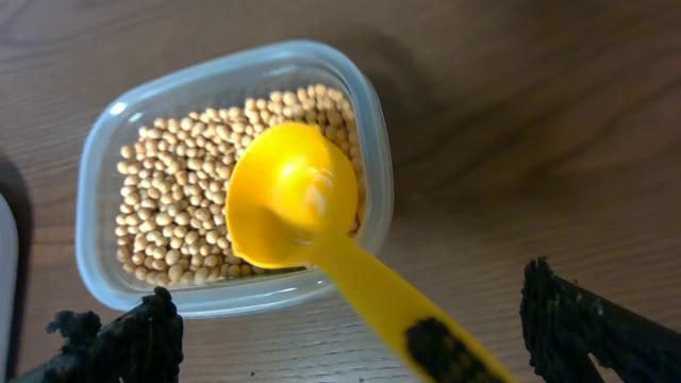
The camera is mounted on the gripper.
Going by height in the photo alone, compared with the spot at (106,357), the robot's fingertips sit higher.
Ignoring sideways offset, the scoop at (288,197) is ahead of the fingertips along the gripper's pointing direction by 9 centimeters.
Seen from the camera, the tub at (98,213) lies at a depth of 18 centimeters.
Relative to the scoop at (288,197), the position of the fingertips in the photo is lower.
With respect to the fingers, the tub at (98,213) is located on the left.
